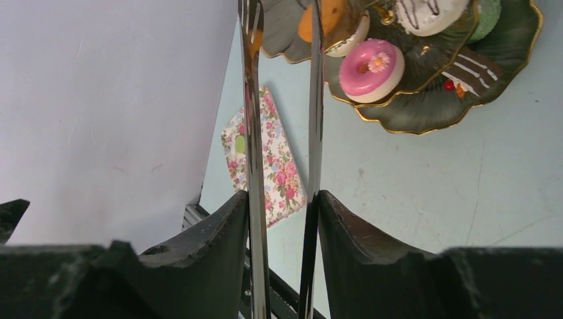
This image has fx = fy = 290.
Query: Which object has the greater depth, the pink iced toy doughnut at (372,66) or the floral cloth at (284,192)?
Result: The floral cloth.
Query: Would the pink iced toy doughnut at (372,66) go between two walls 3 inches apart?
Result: Yes.
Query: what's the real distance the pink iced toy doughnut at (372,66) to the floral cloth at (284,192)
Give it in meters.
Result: 0.358 meters.
